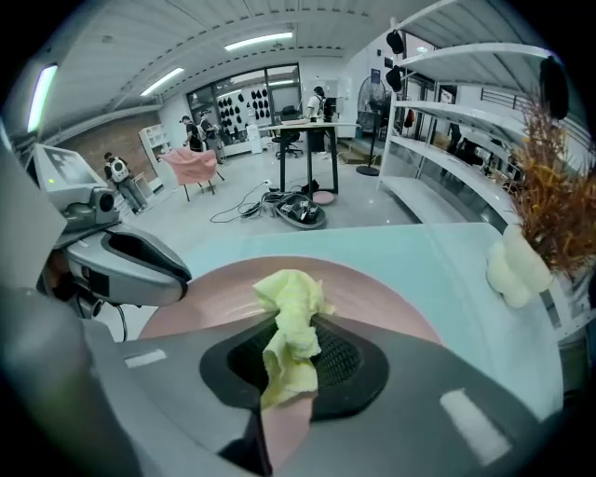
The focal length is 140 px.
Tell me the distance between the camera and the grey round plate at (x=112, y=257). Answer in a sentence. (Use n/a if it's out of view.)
n/a

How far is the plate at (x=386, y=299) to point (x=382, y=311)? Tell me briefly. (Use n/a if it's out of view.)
0.01 meters or so.

